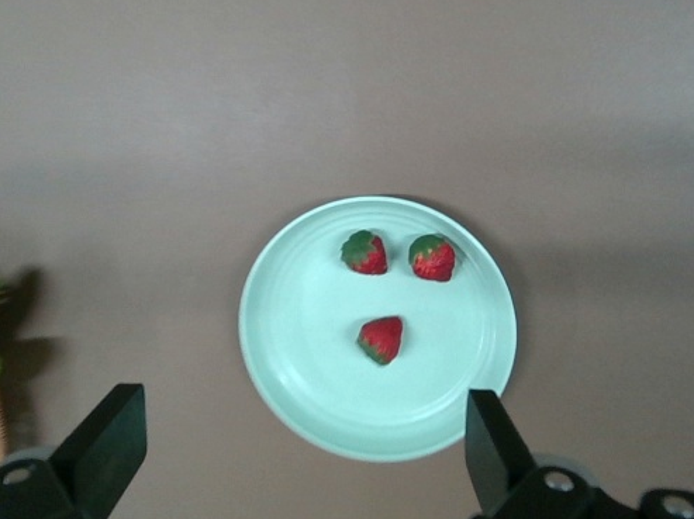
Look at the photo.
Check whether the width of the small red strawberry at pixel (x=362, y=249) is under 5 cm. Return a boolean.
true
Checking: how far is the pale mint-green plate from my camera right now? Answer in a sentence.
The depth is 42.5 cm.
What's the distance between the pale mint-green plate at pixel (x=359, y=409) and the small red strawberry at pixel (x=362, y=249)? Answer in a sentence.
My estimate is 13.5 cm.
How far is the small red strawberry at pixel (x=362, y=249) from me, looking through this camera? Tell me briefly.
Close to 38.2 cm.
